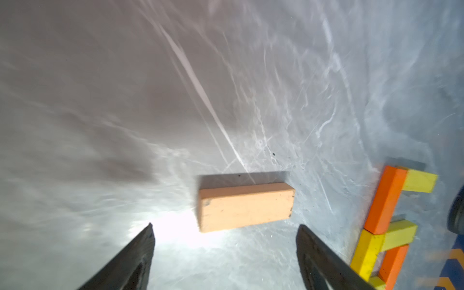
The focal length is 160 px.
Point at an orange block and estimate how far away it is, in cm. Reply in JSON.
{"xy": [389, 189], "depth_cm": 21.4}
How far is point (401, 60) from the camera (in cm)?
19.2
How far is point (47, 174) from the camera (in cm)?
9.8
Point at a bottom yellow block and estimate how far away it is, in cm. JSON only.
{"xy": [369, 244], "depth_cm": 22.4}
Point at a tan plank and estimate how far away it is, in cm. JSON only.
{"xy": [231, 207], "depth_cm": 13.1}
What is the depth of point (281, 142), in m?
0.154
